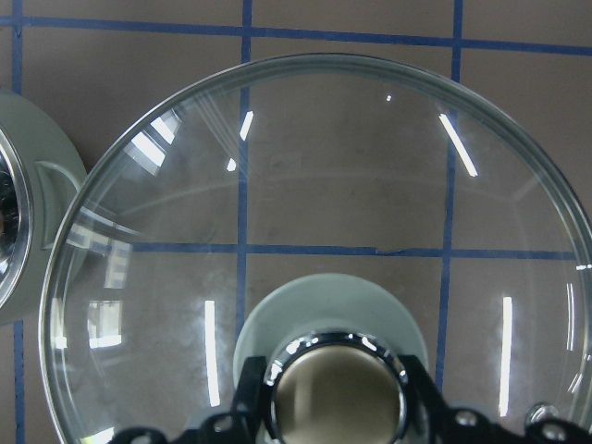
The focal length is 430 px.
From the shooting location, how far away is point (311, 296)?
0.151 m

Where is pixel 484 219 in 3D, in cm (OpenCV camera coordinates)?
(20.8, 0.1, 48.7)

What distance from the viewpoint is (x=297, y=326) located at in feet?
0.486

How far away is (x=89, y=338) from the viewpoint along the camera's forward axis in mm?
204

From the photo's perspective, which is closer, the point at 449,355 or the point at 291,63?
the point at 291,63

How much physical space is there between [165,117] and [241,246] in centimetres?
29.3

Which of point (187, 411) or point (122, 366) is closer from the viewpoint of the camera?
point (122, 366)

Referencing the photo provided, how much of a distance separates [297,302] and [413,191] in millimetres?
360

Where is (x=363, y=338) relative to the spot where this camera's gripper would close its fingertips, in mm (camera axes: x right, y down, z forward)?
(8, -23, -26)

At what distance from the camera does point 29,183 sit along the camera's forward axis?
0.332m

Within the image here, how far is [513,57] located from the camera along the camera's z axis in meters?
0.486

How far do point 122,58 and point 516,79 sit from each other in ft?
1.441

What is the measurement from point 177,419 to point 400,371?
15.0 centimetres

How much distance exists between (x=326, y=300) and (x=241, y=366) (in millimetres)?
38

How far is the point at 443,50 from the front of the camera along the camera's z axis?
1.575 feet

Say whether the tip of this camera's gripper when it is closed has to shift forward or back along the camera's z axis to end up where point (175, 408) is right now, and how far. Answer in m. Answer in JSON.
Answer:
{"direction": "forward", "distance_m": 0.072}

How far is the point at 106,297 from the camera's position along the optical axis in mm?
212

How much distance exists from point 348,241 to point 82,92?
0.332m

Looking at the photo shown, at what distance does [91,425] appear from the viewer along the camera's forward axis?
7.68 inches

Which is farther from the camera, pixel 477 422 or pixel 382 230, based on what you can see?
pixel 382 230

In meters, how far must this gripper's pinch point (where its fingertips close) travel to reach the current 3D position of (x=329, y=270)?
0.302

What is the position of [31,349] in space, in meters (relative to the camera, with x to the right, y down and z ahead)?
(-0.300, 0.145, 0.473)

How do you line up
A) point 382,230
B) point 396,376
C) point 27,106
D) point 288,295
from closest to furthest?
point 396,376, point 288,295, point 27,106, point 382,230

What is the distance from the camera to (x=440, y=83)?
187 millimetres

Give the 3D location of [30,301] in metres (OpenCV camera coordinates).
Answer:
(-0.240, 0.072, 0.376)

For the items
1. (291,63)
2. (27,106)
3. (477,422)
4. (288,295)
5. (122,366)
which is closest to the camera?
(477,422)

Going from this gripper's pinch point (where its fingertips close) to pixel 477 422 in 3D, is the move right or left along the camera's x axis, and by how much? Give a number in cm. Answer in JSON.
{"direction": "right", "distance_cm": 3.4}
